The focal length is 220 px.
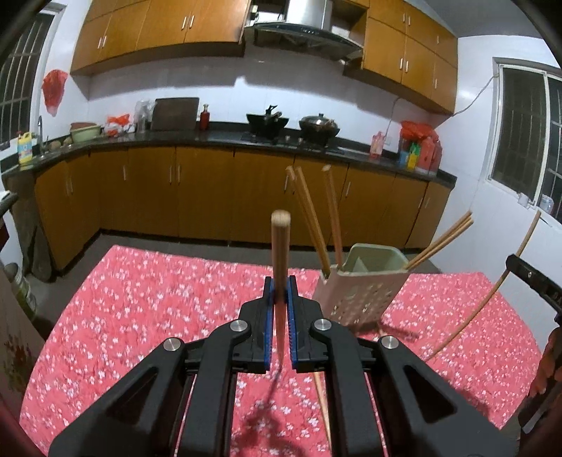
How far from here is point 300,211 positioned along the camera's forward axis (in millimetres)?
1489

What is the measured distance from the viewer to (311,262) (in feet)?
5.08

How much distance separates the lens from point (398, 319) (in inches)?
14.19

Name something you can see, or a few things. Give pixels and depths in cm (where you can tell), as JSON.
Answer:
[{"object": "round wooden chopstick", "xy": [279, 252]}, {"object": "pale perforated plastic utensil holder", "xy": [358, 299], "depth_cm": 27.9}, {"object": "loose chopstick", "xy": [321, 400], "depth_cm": 21.3}, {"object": "table", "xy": [140, 309], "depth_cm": 28.9}]

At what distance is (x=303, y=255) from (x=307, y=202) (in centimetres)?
137.8

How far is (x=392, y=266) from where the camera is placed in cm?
31.1

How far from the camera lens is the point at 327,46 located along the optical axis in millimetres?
1163

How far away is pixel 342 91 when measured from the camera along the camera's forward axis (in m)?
1.60

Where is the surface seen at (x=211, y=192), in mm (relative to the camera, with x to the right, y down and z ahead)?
(-446, -233, 1342)

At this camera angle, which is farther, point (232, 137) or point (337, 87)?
point (337, 87)

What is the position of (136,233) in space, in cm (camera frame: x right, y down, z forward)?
(-114.3, 4.0, 144.8)

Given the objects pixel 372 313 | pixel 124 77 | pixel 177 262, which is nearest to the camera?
pixel 372 313

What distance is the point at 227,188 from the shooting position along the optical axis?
52.92 inches

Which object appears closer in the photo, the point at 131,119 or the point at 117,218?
the point at 117,218

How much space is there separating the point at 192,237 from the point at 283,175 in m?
0.79

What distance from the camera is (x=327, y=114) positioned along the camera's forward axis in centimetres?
169.6

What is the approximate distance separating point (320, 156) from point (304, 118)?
1.273 feet

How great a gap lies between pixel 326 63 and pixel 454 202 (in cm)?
171.4
